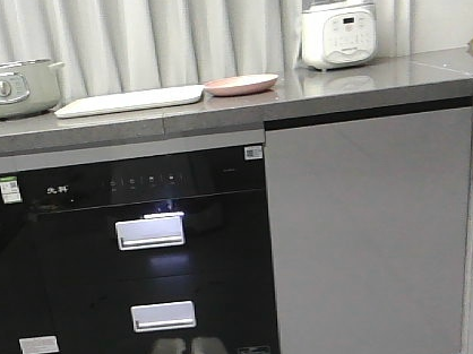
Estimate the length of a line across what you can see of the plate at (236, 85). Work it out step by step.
Physical size ≈ 17.3 cm
Edges: (206, 89), (275, 81)
Apparent size = √((275 − 206)² + (89 − 81)²) = 69 px
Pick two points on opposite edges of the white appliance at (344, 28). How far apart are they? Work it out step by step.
Physical size ≈ 20.8 cm
Edges: (302, 28), (376, 28)
Apparent size = 376 − 302 = 74 px
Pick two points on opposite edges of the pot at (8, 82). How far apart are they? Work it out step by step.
Physical size ≈ 13.1 cm
Edges: (6, 64), (14, 115)
Apparent size = √((14 − 6)² + (115 − 64)²) = 52 px
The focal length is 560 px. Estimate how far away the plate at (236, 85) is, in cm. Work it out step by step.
Distance = focal length × physical size / apparent size = 560 × 17.3 / 69 = 140.4 cm
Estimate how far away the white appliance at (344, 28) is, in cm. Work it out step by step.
Distance = focal length × physical size / apparent size = 560 × 20.8 / 74 = 157.4 cm
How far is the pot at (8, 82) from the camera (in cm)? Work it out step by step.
Distance = focal length × physical size / apparent size = 560 × 13.1 / 52 = 141.1 cm
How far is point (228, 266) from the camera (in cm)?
141.5
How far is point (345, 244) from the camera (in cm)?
137.8
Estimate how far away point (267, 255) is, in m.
1.400
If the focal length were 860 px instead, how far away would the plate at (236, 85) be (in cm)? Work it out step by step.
Distance = focal length × physical size / apparent size = 860 × 17.3 / 69 = 215.6 cm
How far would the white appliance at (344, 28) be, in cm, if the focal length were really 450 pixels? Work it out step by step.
Distance = focal length × physical size / apparent size = 450 × 20.8 / 74 = 126.5 cm
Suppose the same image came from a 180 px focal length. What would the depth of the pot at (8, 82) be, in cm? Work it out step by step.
Distance = focal length × physical size / apparent size = 180 × 13.1 / 52 = 45.3 cm
